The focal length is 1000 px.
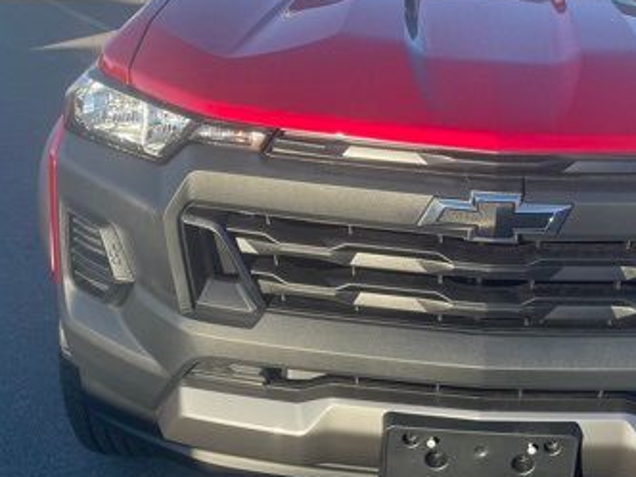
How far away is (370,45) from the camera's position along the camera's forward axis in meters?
2.30

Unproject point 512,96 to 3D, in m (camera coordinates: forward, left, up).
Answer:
(2.10, -0.41, 0.30)

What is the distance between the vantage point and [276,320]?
2.13 meters

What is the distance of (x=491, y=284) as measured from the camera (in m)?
2.10

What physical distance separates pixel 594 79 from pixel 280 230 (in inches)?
30.4

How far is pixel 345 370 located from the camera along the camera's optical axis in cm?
210

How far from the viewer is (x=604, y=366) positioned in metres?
2.04

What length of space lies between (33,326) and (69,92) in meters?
1.59

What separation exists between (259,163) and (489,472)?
31.4 inches

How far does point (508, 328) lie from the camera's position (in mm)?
2097

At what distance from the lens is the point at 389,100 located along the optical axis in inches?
82.3

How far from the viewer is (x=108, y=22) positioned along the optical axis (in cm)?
982

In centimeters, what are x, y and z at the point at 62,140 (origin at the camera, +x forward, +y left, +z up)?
(243, 60, 23)

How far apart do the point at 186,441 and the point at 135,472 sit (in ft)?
2.82

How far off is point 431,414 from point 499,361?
179 millimetres

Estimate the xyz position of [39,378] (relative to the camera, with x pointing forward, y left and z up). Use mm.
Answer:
(3537, 927, -463)

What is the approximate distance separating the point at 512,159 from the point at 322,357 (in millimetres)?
561

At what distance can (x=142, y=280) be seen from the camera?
2.24 metres
